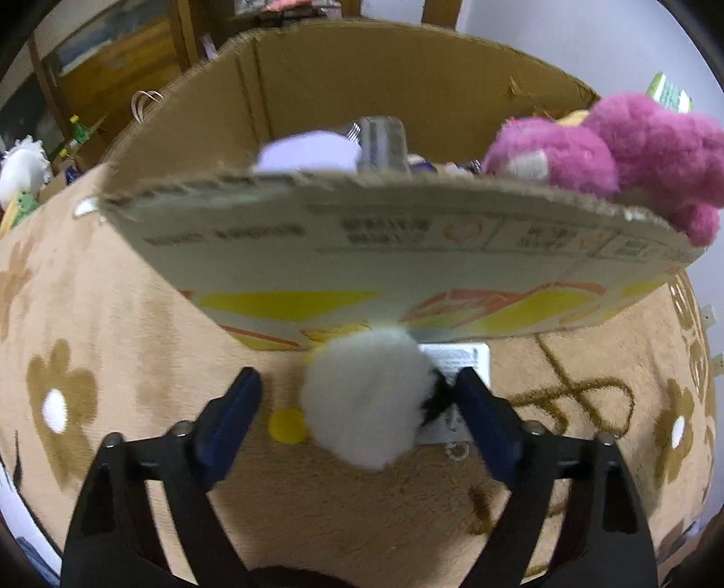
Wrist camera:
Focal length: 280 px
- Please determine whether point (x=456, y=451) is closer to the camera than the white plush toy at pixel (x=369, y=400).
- No.
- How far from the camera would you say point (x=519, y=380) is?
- 0.132m.
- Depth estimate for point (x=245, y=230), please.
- 0.047m.
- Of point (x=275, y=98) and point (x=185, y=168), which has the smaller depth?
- Point (x=185, y=168).
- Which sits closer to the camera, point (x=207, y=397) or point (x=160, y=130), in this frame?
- Point (x=160, y=130).
